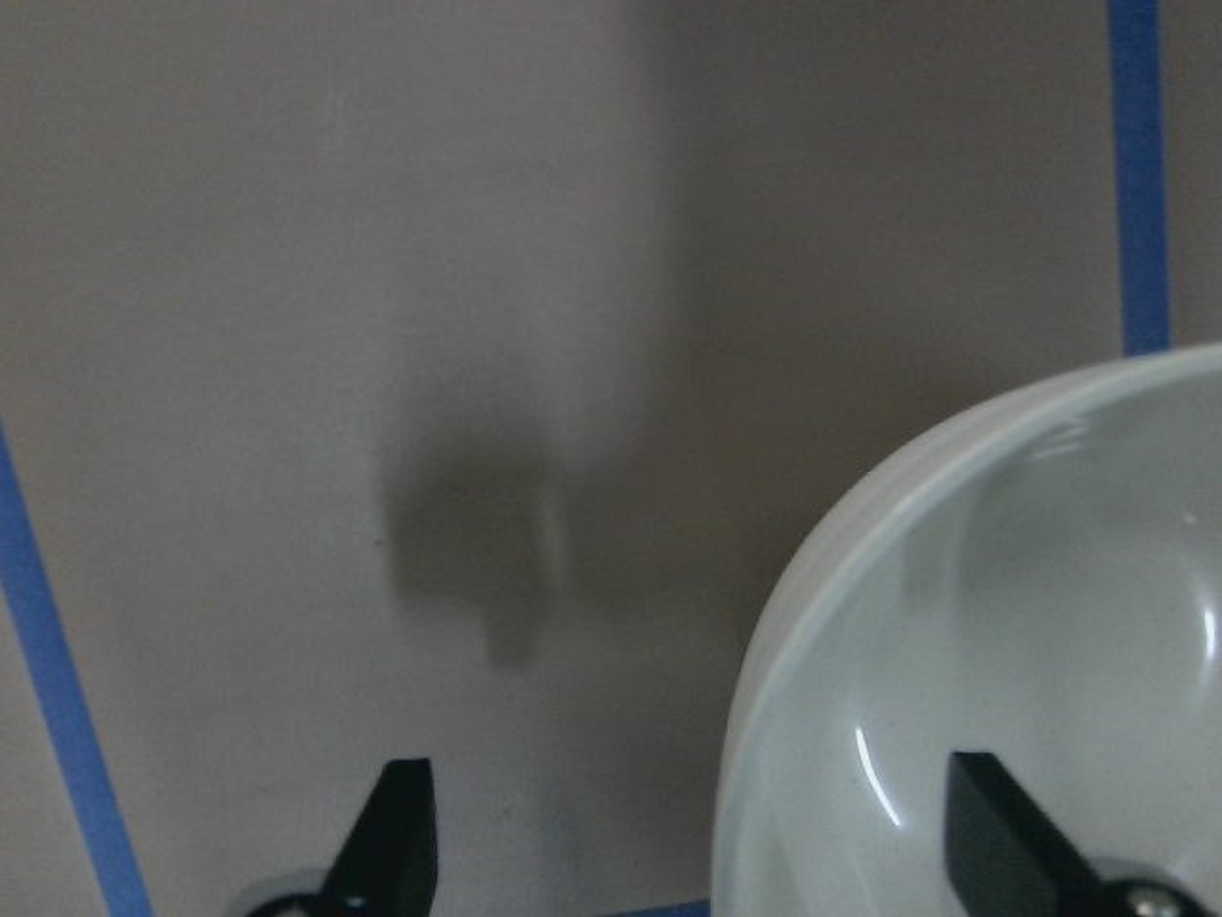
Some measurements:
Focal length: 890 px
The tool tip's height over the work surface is 0.04 meters.
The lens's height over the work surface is 0.18 meters.
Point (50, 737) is 0.00 meters above the work surface.
